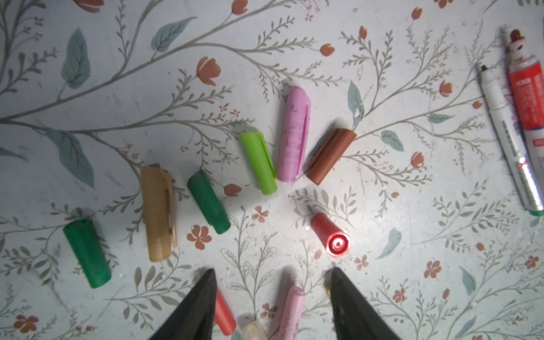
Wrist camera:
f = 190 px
> I need to know: is the pen caps at (x=258, y=161) over 0.26 meters from the camera? Format: JSON
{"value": false}
> how far is it the red cap at (x=329, y=232) to the long pink cap at (x=292, y=138)
Use metres. Format: JSON
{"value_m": 0.060}
> What's the as-the-crow-flies distance from the pen caps at (x=258, y=161) to the pale pink cap at (x=289, y=312) (metres)? Format: JSON
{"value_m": 0.104}
> Can you tell how far the brown cap at (x=331, y=157) is from the camera (metres)? Format: JSON
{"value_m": 0.131}
> How long would a straight line from the brown cap at (x=331, y=157) to the tan cap at (x=159, y=212) be (metres)? Format: JSON
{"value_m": 0.117}
> i need the depth for the tan cap at (x=159, y=212)
Use metres. Format: JSON
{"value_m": 0.120}
> the depth at the long pink cap at (x=292, y=138) (metres)? Format: JSON
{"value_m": 0.123}
